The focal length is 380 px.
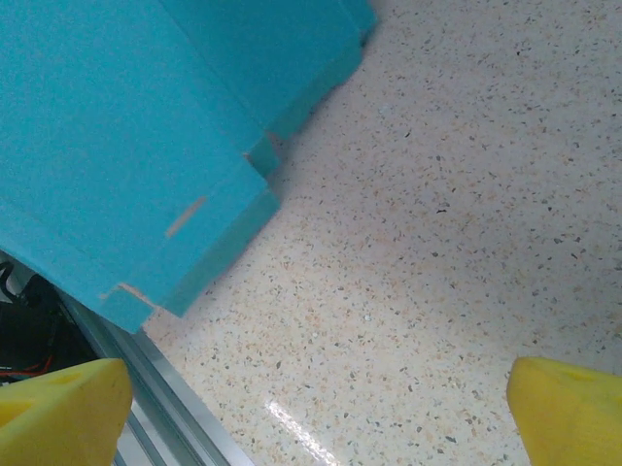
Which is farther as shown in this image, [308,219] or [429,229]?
[308,219]

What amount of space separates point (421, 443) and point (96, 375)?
0.649ft

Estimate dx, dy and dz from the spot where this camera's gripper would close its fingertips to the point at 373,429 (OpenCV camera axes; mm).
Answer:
(36, 85, 141)

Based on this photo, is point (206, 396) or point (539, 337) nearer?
point (539, 337)

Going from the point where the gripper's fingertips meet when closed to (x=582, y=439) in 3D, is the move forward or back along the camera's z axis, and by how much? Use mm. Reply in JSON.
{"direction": "back", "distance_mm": 24}

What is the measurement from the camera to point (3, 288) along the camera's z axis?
472 mm

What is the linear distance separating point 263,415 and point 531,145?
0.262 metres

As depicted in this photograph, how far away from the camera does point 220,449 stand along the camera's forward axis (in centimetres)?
27.7

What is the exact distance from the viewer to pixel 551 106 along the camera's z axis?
9.98 inches

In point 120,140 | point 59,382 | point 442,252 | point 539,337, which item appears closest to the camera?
point 59,382

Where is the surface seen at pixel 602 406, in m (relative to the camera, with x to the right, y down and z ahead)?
(0.050, 0.029, 0.065)

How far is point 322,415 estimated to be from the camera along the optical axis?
25.2 cm

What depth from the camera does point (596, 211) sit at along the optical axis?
219 mm

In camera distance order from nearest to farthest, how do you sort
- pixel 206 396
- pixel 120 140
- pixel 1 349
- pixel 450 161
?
1. pixel 120 140
2. pixel 450 161
3. pixel 206 396
4. pixel 1 349

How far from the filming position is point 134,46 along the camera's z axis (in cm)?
22.1

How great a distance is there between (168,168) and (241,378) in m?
0.165

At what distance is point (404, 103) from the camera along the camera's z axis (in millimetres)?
312

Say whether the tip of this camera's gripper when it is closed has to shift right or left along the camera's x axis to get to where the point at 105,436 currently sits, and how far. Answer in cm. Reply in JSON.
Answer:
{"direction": "left", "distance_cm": 4.8}

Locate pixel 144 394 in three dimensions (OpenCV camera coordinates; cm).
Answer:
(-14.8, 13.9, 33.2)

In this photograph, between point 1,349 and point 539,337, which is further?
point 1,349

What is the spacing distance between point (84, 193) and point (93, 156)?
0.077 ft

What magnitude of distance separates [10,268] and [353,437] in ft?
1.667

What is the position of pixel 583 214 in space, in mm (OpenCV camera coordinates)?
(160, -13, 222)

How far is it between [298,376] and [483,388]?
0.397 feet

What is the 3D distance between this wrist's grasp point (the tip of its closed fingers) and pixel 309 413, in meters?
0.184

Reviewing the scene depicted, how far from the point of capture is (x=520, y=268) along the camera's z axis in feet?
0.746

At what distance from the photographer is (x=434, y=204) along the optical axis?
0.268m
